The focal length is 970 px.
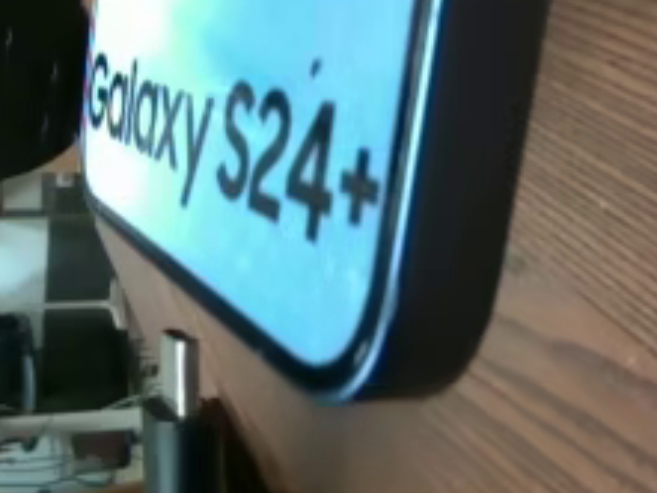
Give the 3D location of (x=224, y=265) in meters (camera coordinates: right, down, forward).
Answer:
(-0.008, 0.001, 0.075)

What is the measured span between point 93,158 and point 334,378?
6.3 centimetres

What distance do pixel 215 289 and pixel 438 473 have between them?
282mm

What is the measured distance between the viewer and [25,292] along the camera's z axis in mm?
4041

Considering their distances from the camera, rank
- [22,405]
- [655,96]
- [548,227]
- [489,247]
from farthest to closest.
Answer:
[22,405], [548,227], [655,96], [489,247]

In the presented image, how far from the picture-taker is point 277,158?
0.07 meters

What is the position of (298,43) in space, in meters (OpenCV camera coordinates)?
(-0.002, -0.014, 0.065)

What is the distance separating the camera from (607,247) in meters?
0.27

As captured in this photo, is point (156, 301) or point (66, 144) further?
point (156, 301)

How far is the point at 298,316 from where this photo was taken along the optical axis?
6.3 centimetres

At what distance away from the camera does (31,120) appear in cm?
22.6

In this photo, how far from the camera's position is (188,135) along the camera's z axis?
0.271 feet

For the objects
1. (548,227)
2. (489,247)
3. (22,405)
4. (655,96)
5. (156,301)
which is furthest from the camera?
(22,405)

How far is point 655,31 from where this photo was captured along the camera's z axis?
0.25m

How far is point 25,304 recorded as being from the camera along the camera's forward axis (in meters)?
4.08

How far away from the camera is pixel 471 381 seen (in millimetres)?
325

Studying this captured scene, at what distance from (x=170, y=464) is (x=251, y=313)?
0.095ft

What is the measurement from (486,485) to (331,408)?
0.12 m

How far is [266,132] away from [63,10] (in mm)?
162

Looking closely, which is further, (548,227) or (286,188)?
(548,227)

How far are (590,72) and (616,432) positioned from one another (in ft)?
0.32

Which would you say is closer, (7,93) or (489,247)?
(489,247)

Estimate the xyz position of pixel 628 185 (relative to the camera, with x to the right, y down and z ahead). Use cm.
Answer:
(7.6, -1.6, 25.9)
